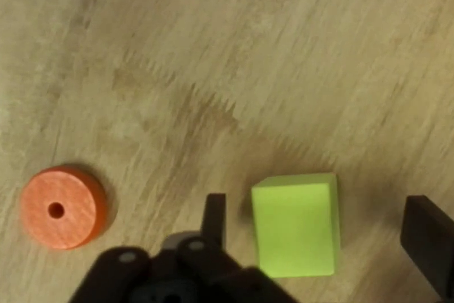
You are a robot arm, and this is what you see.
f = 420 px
[request] Once the image is turned upside down by a half-turn rotation, is the orange disc on the left or right of the green block at (294, 199)?
[reply] Right.
[request] If the camera were centred on the orange disc and should pan to centre the green block at (294, 199), which pan direction would be an error, left or right?
[reply] Left.
